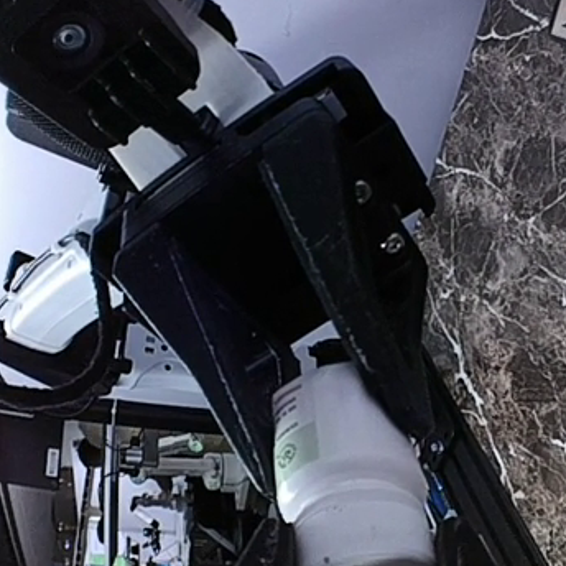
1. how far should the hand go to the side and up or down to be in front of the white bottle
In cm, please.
left 0.2, up 1.2
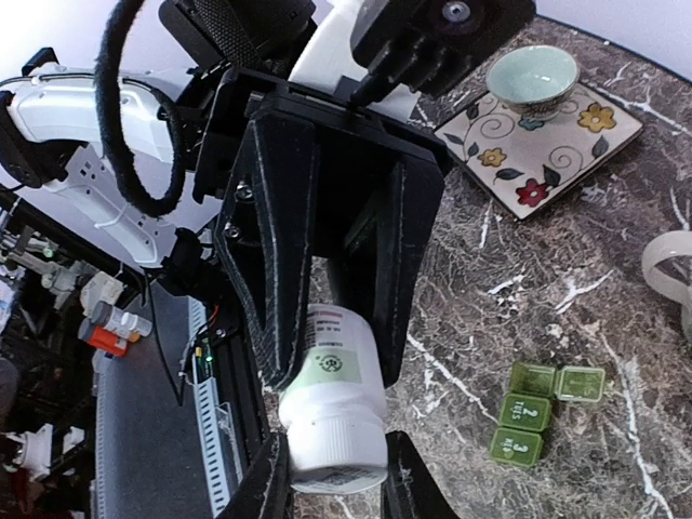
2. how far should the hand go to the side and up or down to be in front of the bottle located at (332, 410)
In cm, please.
left 0.1, up 1.9
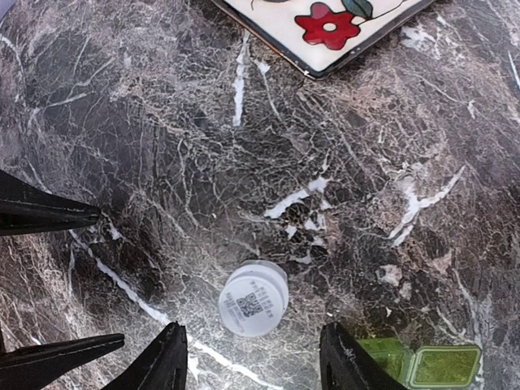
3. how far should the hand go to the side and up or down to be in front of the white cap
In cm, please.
right 0.0, up 0.9
